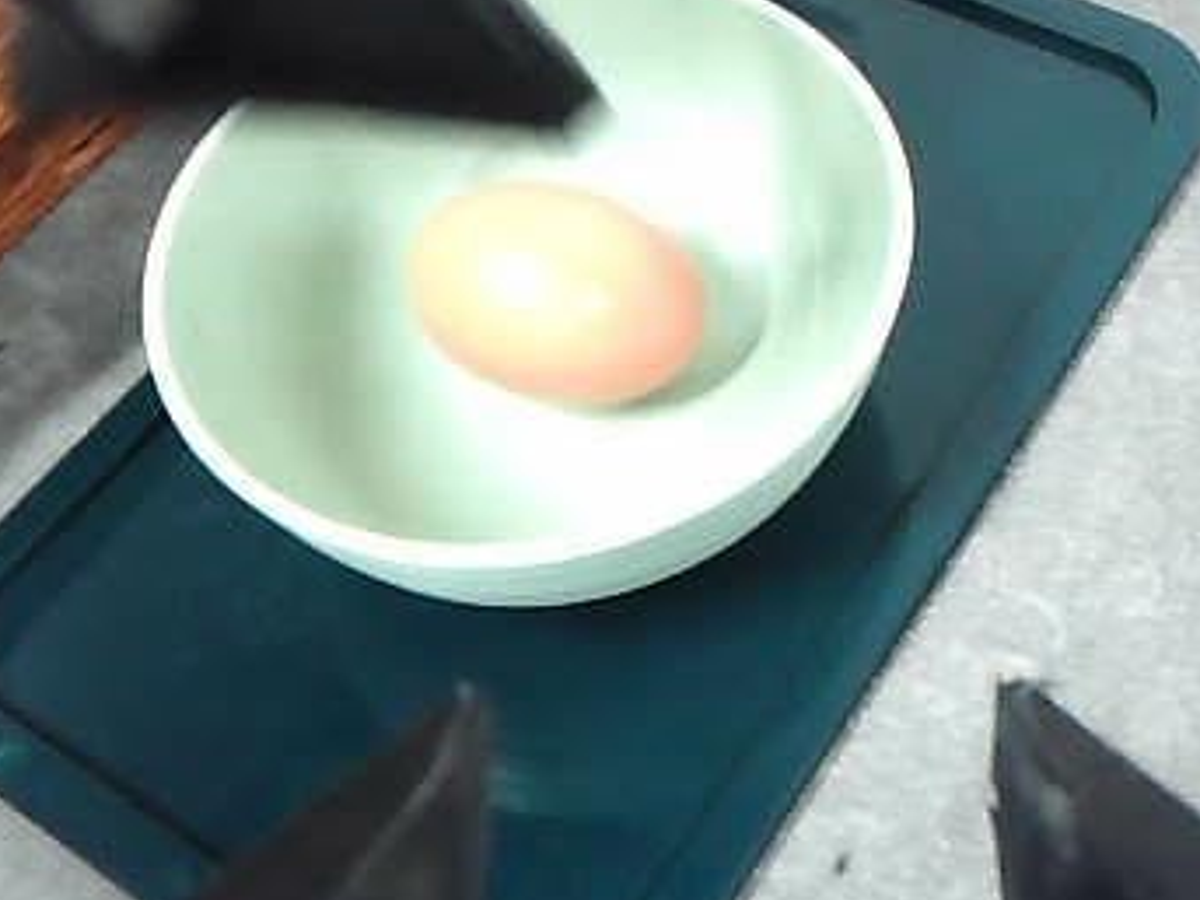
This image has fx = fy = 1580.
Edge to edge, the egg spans 0.041 metres.
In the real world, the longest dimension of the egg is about 0.059 metres.
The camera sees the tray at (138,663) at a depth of 0.301 metres.
